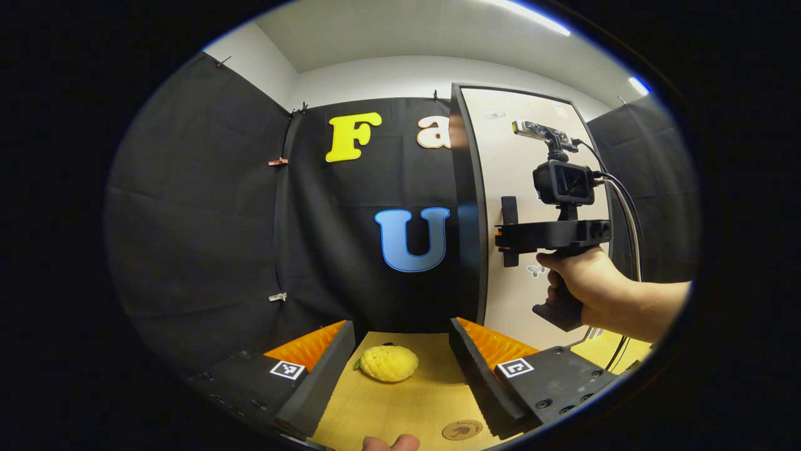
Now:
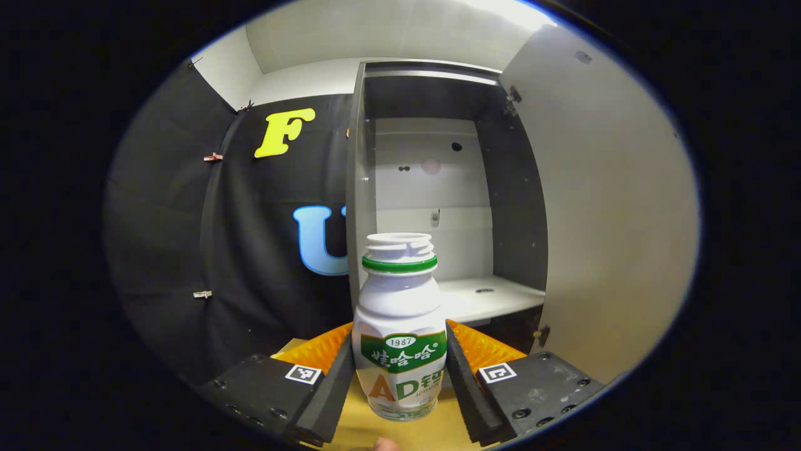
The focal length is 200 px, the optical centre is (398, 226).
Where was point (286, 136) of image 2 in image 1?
[357, 141]
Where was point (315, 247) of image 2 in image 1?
[396, 247]
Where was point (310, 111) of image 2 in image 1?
[376, 116]
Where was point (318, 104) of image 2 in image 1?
[381, 108]
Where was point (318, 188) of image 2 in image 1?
[398, 192]
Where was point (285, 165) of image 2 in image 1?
[359, 170]
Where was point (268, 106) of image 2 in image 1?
[326, 109]
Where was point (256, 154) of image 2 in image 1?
[328, 158]
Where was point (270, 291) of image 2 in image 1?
[350, 289]
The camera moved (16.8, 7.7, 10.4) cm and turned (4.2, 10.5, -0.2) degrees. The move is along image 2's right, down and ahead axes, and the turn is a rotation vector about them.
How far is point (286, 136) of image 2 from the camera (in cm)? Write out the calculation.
Match in image 1: (357, 141)
Lens distortion: too large to triangulate
Estimated depth: about 77.5 cm
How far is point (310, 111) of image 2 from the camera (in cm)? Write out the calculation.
Match in image 1: (376, 116)
Lens distortion: too large to triangulate
Estimated depth: about 80.8 cm
